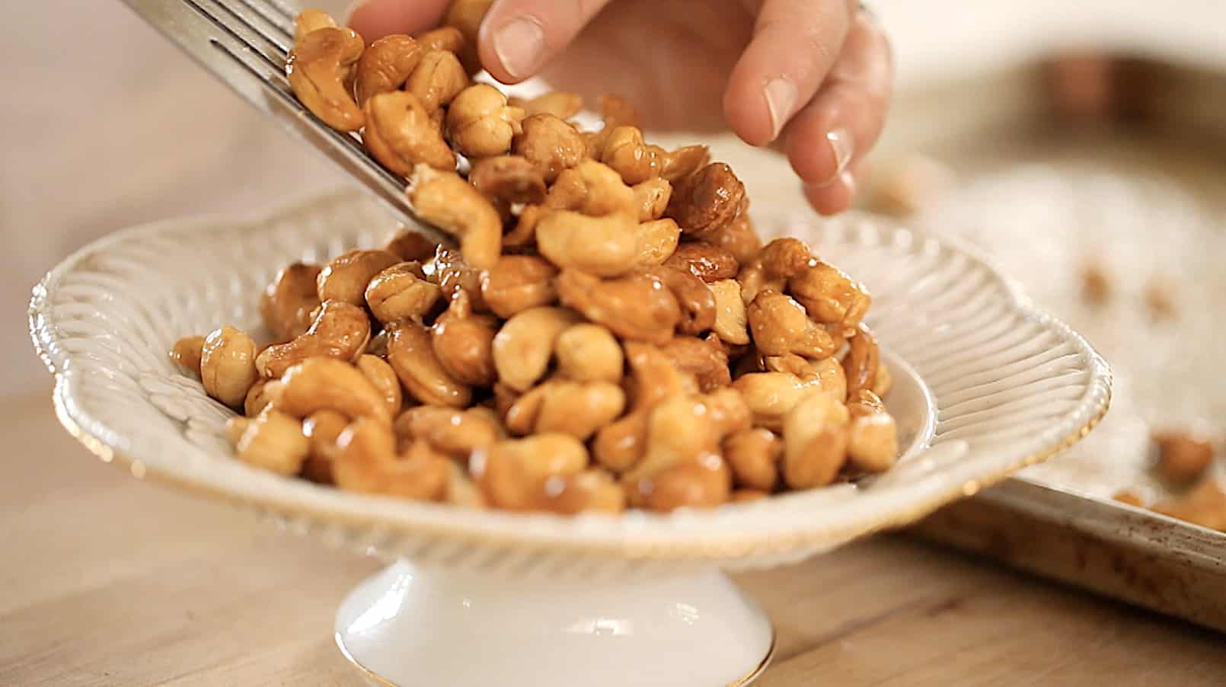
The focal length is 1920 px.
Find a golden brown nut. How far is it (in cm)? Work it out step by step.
Location: (646, 397)
Endpoints: (609, 469), (665, 355)
Size in the image = √((665 − 609)² + (469 − 355)²) = 127 px
Actual size ≈ 2.5 cm
Depth = focal length × actual size / size in the image = 1920 × 2.5 / 127 = 37.8 cm
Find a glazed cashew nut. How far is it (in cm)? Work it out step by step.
Location: (623, 303)
Endpoints: (557, 283), (678, 321)
Size in the image = √((678 − 557)² + (321 − 283)²) = 127 px
Actual size ≈ 2.5 cm
Depth = focal length × actual size / size in the image = 1920 × 2.5 / 127 = 37.8 cm
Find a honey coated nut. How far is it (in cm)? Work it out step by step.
Location: (320, 339)
Endpoints: (257, 369), (368, 317)
Size in the image = √((368 − 257)² + (369 − 317)²) = 123 px
Actual size ≈ 2.6 cm
Depth = focal length × actual size / size in the image = 1920 × 2.6 / 123 = 40.6 cm
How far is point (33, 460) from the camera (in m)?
0.532
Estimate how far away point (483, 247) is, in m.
0.387
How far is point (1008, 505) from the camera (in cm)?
45.6
